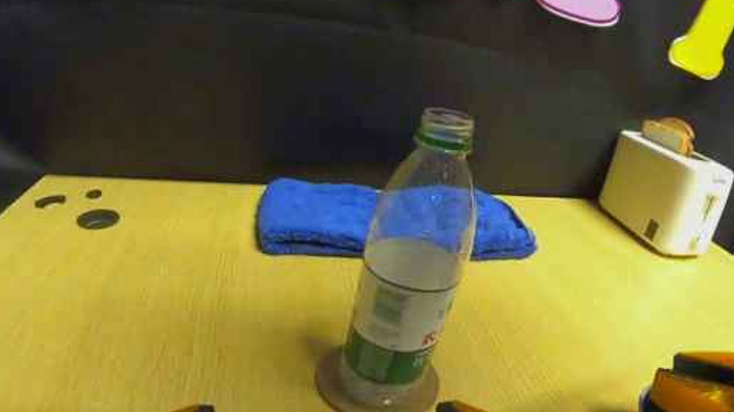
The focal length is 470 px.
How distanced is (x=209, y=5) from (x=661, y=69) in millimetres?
642

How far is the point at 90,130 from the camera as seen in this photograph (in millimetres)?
477

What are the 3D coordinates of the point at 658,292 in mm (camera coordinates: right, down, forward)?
(369, 123, 482)

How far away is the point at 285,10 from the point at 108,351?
40.5cm

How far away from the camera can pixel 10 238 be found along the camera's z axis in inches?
15.06

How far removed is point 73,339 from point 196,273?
0.462ft

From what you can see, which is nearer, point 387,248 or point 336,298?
point 387,248

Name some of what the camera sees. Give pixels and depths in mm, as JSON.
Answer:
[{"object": "pale wooden bench", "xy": [45, 325], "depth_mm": 289}, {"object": "round brown coaster", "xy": [378, 394], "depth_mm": 275}]

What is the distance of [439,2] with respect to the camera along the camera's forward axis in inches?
18.17

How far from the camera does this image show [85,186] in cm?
51.4

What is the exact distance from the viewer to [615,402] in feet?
1.01

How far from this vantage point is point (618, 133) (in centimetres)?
64.4

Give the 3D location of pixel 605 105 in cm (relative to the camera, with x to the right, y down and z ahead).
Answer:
(35.9, -16.8, 60.2)

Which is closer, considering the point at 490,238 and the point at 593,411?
the point at 593,411

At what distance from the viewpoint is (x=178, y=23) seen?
1.377 ft

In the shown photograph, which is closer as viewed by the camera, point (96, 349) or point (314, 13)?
point (96, 349)

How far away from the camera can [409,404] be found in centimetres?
29.0

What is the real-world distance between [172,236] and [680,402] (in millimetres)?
479
